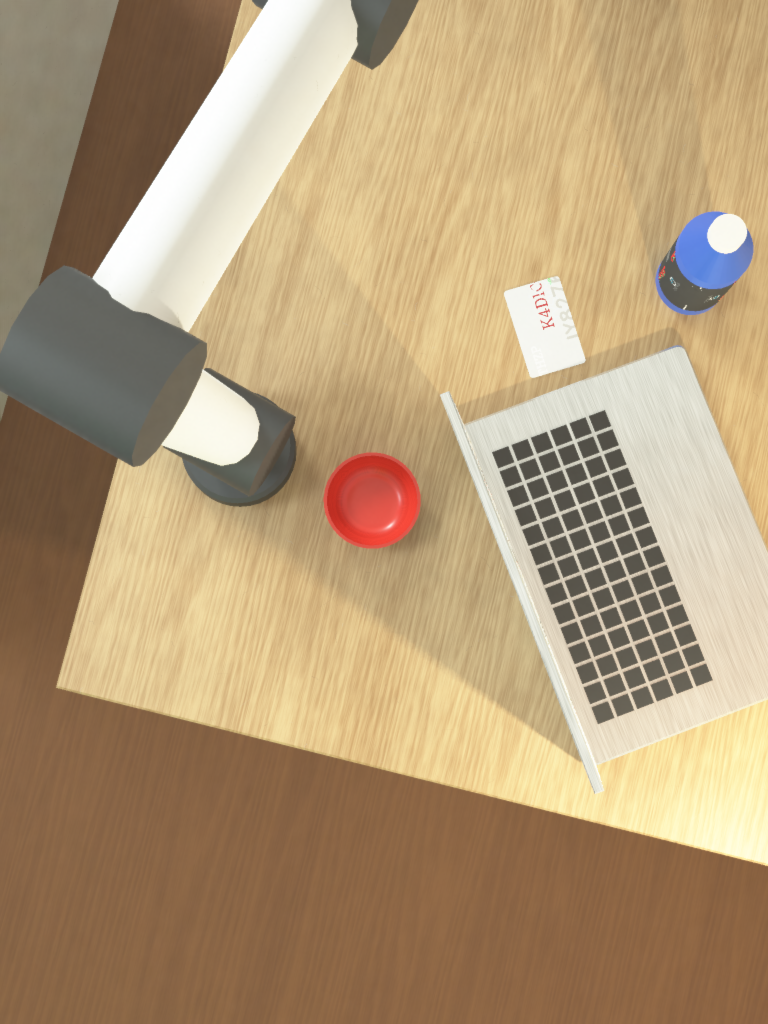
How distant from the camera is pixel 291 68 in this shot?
0.878 m

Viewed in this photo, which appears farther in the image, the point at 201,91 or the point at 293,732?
the point at 201,91

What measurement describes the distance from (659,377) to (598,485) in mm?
116

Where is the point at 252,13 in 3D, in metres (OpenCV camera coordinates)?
(-0.125, -0.475, 1.442)

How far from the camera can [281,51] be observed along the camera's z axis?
879 mm

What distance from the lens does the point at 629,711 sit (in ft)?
4.446

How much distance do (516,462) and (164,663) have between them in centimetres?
36.8

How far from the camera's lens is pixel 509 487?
137.9 centimetres

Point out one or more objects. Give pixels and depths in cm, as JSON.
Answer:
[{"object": "bottle", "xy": [704, 262], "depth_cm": 128.8}, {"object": "card", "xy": [544, 327], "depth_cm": 140.7}]

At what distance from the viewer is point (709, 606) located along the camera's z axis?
4.486 ft

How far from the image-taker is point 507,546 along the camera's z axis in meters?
1.172

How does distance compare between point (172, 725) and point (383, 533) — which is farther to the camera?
point (172, 725)

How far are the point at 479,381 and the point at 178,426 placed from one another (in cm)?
51.1

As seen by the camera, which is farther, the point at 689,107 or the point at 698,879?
the point at 698,879

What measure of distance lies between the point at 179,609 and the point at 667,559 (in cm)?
44.5

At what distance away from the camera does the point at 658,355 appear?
139.3cm

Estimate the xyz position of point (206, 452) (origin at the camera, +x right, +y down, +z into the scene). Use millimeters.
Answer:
(-130, -44, 1110)

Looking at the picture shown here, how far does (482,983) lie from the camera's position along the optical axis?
1953mm
